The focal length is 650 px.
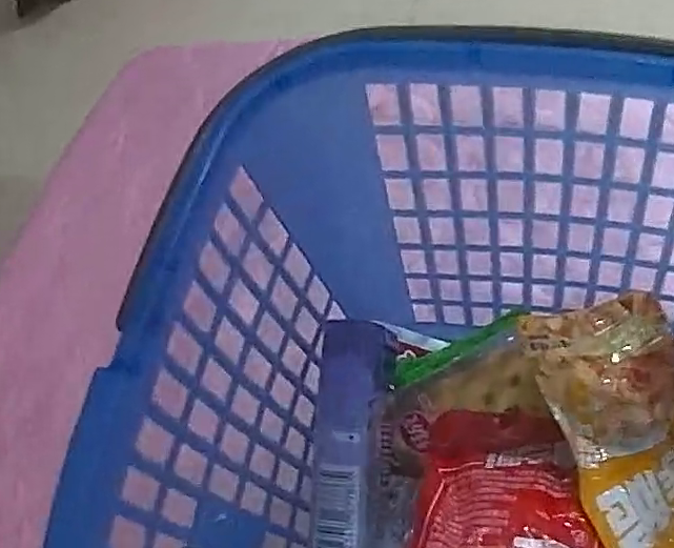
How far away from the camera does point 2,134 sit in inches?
51.31

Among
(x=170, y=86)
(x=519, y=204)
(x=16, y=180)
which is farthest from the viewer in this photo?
(x=16, y=180)

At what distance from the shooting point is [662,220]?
175 millimetres

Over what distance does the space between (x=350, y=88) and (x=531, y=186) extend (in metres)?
0.060

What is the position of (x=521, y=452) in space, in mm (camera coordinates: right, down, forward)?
(55, 54, 185)

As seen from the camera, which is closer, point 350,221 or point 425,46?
point 425,46

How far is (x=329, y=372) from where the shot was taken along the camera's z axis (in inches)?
7.69

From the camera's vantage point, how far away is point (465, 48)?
6.11 inches

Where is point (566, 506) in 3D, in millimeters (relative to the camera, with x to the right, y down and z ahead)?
(62, 64, 162)

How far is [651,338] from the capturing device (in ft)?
0.627

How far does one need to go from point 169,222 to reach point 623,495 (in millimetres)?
142

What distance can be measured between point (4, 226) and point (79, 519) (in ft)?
3.867

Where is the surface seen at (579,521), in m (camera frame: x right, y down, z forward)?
(0.065, 0.068, 0.158)

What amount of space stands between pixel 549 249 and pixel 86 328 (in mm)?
225

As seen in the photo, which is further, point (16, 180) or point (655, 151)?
point (16, 180)

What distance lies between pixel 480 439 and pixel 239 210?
0.329ft

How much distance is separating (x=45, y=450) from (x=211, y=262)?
18.3 cm

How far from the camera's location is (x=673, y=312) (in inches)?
7.99

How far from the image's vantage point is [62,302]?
1.060ft

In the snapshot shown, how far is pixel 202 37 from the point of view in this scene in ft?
4.096

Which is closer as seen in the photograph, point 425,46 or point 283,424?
point 425,46

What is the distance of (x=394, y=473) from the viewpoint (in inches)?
7.54

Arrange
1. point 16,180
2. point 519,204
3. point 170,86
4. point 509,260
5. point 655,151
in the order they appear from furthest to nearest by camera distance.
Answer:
point 16,180 > point 170,86 > point 509,260 > point 519,204 > point 655,151
